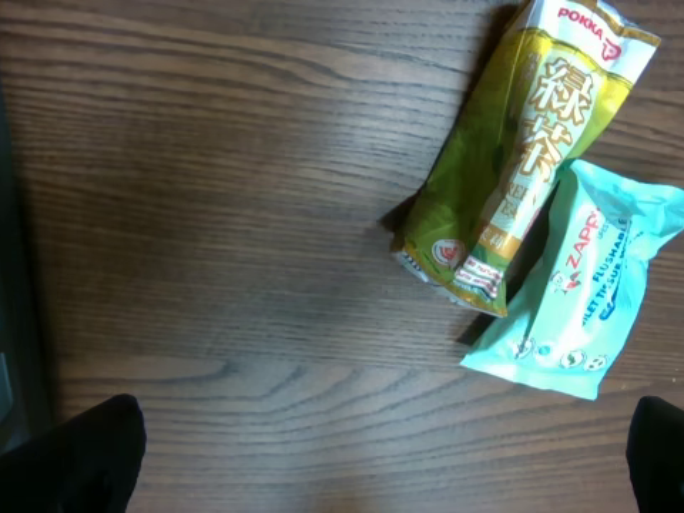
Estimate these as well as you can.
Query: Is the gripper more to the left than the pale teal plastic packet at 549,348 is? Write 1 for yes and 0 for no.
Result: 1
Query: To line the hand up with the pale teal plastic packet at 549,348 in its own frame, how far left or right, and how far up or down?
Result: 87 mm to the right and 71 mm down
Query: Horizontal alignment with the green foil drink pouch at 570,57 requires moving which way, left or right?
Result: right
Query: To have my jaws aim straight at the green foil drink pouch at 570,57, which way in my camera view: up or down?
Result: up
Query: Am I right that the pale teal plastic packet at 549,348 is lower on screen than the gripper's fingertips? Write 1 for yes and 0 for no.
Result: 0
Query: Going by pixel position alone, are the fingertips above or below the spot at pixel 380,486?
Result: above
